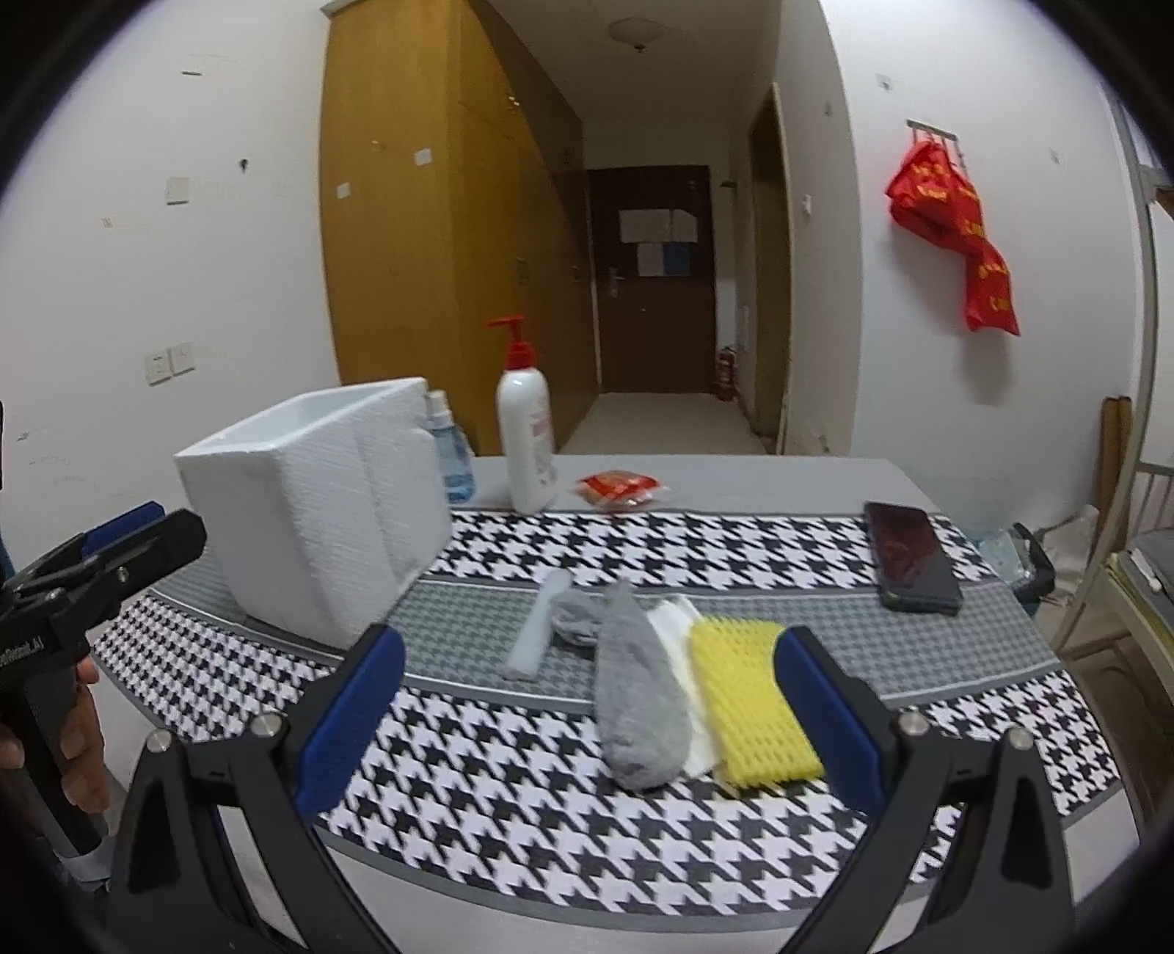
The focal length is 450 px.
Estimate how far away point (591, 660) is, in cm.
28.1
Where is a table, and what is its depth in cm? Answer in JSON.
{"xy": [771, 566], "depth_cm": 35.4}
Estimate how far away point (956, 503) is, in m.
1.211
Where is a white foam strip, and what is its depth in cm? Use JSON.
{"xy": [536, 632], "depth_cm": 29.5}
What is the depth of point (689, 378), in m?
3.808
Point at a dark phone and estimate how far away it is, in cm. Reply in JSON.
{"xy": [910, 555], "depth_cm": 31.9}
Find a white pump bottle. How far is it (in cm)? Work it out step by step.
Position in the image: (525, 441)
Endpoints: (513, 316), (535, 511)
Apparent size = sqrt((535 - 513)^2 + (511 - 316)^2) = 196 px
Physical size: about 19.8 cm
Distance = focal length * physical size / apparent size = 450 * 19.8 / 196 = 45.5 cm
